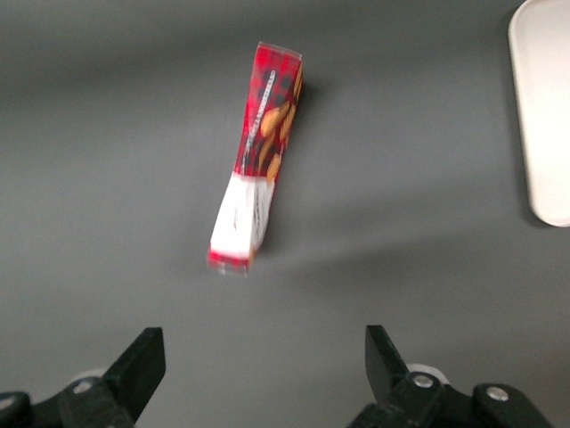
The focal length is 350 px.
Which one's further back, point (515, 65) or the box at (259, 169)?
point (515, 65)
Which one's further back, point (247, 254) or point (209, 413)?
point (209, 413)
For this image, determine the depth of point (67, 97). (Unit: centimeters) Leave out the unit.
41.1
Not the pixel distance, the real one: how far is point (247, 254) from point (67, 97)? (Unit: centimeters) Leave out the unit.
29.8
distance from camera to point (184, 193)? (Unit: centimeters) Leave out the unit.
42.4
